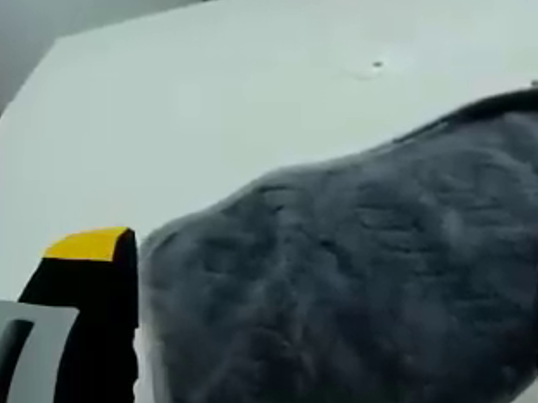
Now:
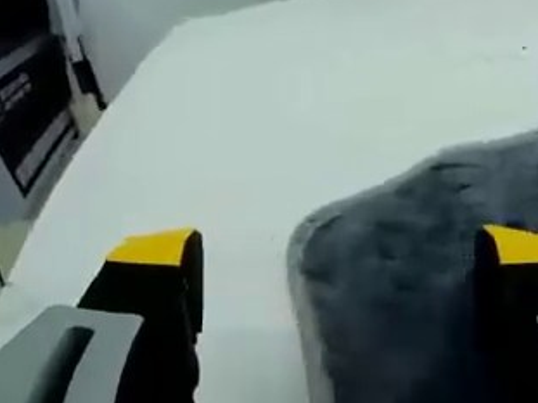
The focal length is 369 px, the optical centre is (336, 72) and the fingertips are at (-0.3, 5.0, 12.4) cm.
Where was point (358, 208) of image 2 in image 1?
[193, 225]
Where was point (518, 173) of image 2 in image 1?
[337, 195]
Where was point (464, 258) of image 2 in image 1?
[280, 273]
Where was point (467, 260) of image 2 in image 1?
[282, 274]
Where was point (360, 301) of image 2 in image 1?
[191, 308]
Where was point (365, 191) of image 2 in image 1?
[203, 209]
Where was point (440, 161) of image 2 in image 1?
[263, 184]
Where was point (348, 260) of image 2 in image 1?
[182, 272]
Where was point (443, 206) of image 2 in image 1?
[265, 226]
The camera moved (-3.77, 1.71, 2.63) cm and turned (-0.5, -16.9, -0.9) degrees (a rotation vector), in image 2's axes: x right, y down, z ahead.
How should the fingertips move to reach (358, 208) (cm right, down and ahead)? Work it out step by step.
Same point in image 1: (193, 225)
Lens distortion: too large to triangulate
Estimated depth: about 18.5 cm
Right of the camera: about 1.2 cm
Down from the camera: about 7.1 cm
From the fingertips = (right, down, depth) - fingertips = (1.2, 7.1, 18.5) - (-0.3, 5.0, 12.4) = (1.5, 2.1, 6.1) cm
Would the fingertips close on that exact spot? no
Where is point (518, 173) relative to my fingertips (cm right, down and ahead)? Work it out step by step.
Same point in image 1: (337, 195)
Lens distortion: too large to triangulate
Estimated depth: about 18.3 cm
Right of the camera: about 10.2 cm
Down from the camera: about 5.7 cm
From the fingertips = (right, down, depth) - fingertips = (10.2, 5.7, 18.3) - (-0.3, 5.0, 12.4) = (10.5, 0.7, 5.9) cm
Would the fingertips close on that exact spot? no
